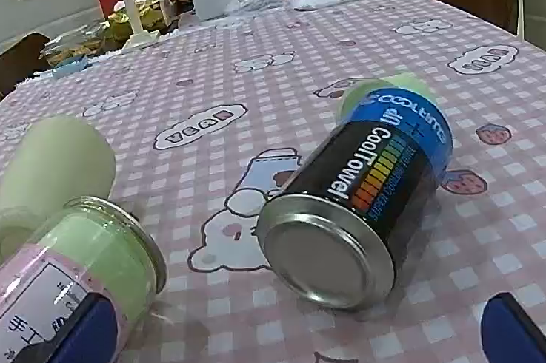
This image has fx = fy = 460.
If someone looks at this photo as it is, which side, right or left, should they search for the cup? left
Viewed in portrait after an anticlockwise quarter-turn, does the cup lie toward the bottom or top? bottom
